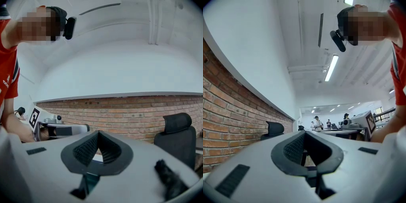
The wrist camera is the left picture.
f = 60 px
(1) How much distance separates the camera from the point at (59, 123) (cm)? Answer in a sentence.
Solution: In this image, the depth of the point at (59, 123) is roughly 16.9 cm.
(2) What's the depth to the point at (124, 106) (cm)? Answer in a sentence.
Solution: The depth of the point at (124, 106) is 71.9 cm.
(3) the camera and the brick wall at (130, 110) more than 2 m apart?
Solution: no
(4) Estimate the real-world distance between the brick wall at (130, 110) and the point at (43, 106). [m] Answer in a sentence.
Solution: The Euclidean distance from the brick wall at (130, 110) to the point at (43, 106) measures 2.098 m.
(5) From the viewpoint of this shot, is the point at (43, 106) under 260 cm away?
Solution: yes
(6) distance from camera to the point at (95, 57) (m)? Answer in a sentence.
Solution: From the lens, the point at (95, 57) is about 1.083 m away.
